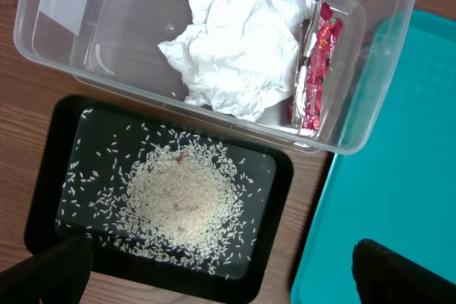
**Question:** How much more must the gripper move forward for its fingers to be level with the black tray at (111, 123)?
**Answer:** 24.2 centimetres.

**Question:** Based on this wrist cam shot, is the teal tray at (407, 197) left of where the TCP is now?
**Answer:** No.

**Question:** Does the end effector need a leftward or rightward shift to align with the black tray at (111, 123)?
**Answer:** Left.

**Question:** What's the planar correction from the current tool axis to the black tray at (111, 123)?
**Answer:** 13.6 centimetres left; 4.2 centimetres down.

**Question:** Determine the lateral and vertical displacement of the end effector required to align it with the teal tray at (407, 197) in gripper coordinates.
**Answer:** 23.6 centimetres right; 13.2 centimetres down.

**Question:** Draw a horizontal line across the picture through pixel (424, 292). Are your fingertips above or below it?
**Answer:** Above.

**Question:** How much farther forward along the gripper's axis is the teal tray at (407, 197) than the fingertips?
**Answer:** 21.8 centimetres.

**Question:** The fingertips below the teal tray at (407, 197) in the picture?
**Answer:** Yes.

